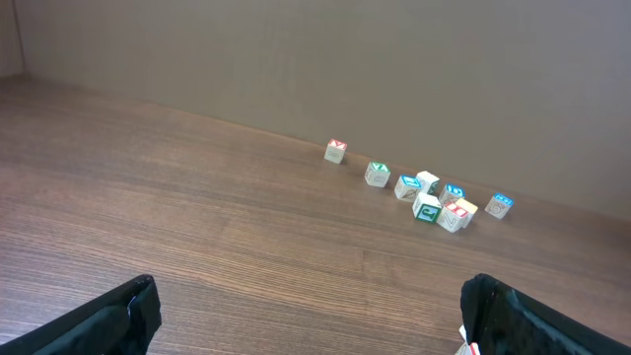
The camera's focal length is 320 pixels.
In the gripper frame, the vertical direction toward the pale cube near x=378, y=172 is down.
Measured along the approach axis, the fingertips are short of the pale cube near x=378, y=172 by 40.7 centimeters.
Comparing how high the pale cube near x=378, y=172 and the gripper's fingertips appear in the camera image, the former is higher.
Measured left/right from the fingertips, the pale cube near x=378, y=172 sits 9.9 centimeters to the right.
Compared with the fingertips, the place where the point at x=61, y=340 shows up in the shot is lower.
